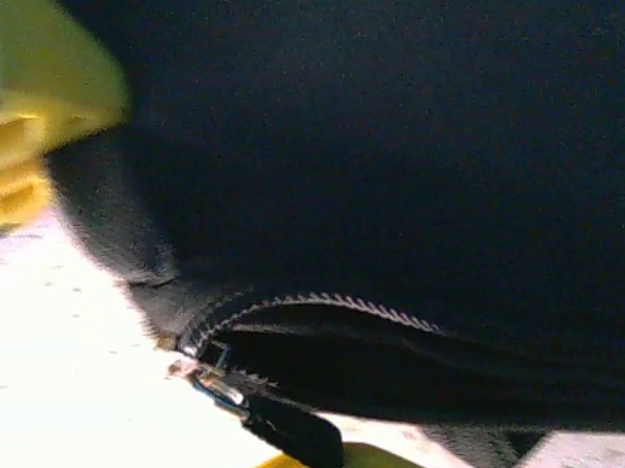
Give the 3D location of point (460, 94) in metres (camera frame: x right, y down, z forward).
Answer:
(0.039, -0.037, 0.147)

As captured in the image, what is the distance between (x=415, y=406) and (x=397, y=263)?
1.43 inches

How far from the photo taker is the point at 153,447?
170mm

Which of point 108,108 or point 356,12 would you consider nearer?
point 108,108

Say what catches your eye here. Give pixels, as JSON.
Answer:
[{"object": "zipper teeth", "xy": [349, 303]}, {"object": "small metal slider", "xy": [212, 387]}]

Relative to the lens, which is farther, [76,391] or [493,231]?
[76,391]

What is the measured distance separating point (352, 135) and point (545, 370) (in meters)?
0.078

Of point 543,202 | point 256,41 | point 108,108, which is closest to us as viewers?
point 108,108

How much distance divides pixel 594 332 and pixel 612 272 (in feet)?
0.052

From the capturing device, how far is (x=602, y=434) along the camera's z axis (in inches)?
5.56

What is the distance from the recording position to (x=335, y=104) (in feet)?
0.502

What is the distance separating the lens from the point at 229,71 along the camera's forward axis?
0.162 meters

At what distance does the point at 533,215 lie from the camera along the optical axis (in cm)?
14.1

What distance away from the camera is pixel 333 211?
0.150 meters

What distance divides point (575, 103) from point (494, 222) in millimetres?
36

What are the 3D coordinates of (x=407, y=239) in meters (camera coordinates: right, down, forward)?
(0.025, 0.002, 0.146)

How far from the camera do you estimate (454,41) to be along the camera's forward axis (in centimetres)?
14.8

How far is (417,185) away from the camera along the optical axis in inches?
5.79
